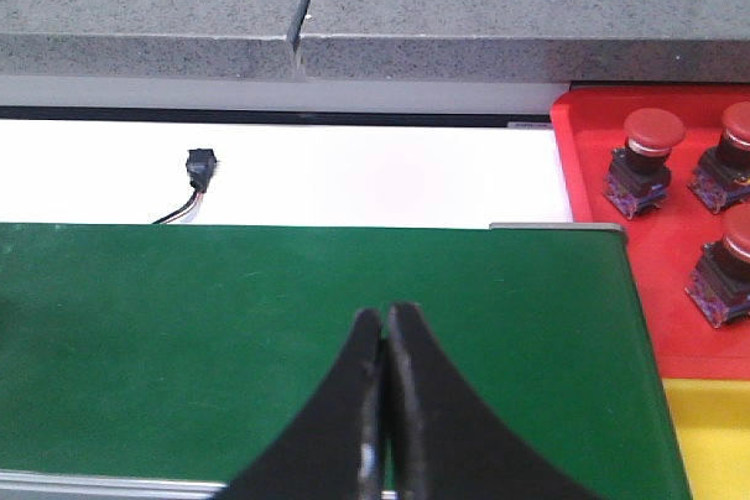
Suppose the left side of the image were blacked out. Would the part of the yellow tray near 727,420 be hidden? Answer: No
As the wrist camera sees it, which direction, right or left, takes the gripper away from contact with the red button near 652,128? Answer: Left
